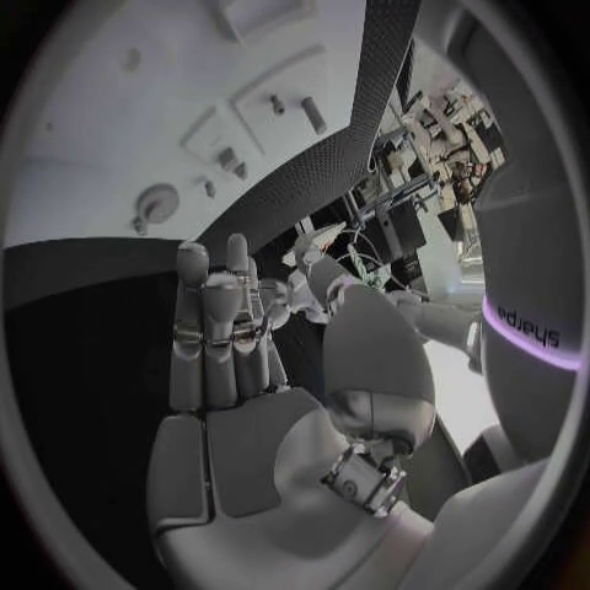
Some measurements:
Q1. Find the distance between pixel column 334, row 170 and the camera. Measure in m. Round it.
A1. It's 0.40 meters away.

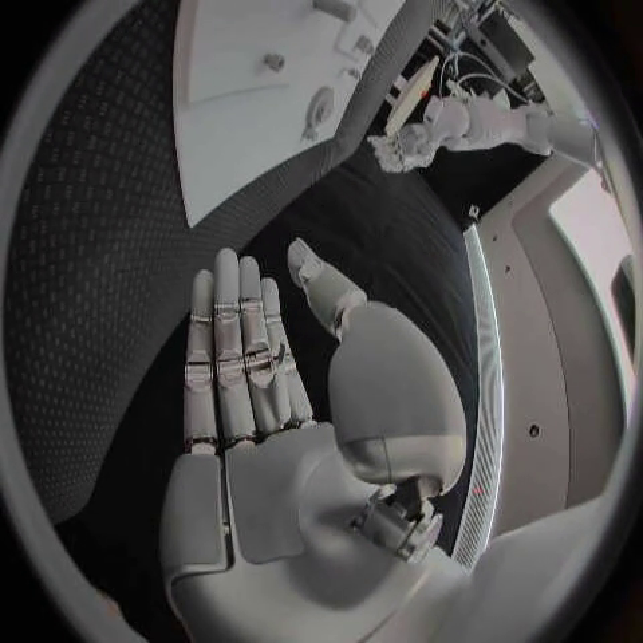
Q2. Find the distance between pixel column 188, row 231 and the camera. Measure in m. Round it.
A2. It's 0.18 meters away.

